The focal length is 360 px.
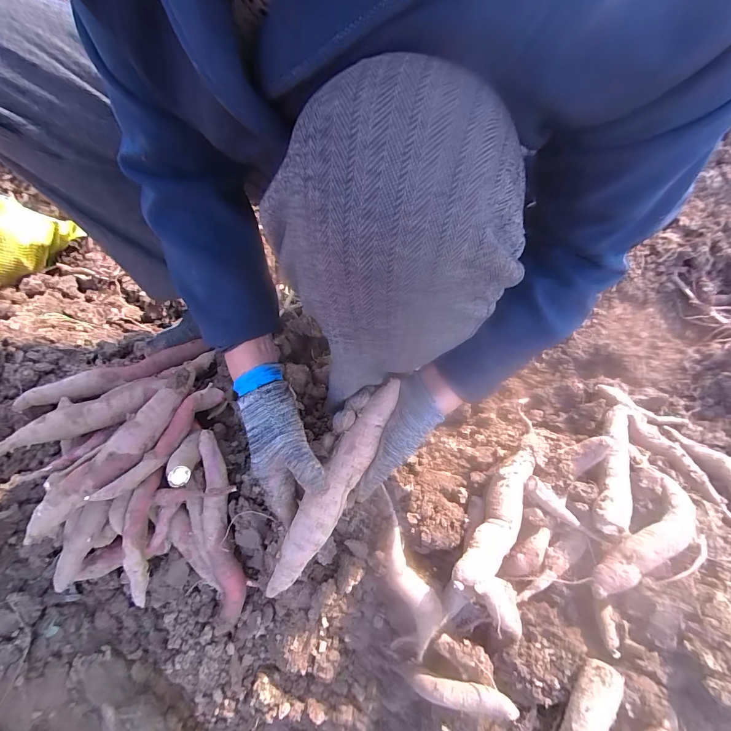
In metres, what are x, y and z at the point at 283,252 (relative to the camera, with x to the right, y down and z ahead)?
(-0.046, -0.063, 0.199)

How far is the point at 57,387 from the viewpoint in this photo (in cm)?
55.1

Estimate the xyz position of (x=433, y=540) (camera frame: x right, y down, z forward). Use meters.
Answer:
(0.085, 0.218, 0.446)

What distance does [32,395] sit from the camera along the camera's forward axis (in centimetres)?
54.3

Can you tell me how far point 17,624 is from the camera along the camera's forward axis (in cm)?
52.8

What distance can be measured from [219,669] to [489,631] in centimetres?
34.7

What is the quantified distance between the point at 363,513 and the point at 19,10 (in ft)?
2.10

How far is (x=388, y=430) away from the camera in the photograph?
1.190 ft

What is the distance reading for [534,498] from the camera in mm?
435

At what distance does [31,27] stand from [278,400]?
17.02 inches

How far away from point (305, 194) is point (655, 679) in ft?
1.86

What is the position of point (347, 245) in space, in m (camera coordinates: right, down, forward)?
(-0.007, -0.051, 0.152)

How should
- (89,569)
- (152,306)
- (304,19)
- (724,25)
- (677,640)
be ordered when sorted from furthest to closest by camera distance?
(152,306), (89,569), (677,640), (304,19), (724,25)

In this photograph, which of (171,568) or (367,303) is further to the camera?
(171,568)

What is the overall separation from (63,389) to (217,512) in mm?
326

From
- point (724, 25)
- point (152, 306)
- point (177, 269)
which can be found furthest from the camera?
point (152, 306)

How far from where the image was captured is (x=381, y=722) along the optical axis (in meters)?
0.46

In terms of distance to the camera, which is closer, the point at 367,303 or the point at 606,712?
the point at 367,303

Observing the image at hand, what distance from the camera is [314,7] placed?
0.487ft

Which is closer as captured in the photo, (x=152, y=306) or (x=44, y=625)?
(x=44, y=625)

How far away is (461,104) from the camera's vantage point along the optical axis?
0.455ft

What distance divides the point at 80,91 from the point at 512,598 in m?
0.72

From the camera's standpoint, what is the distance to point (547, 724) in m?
0.38
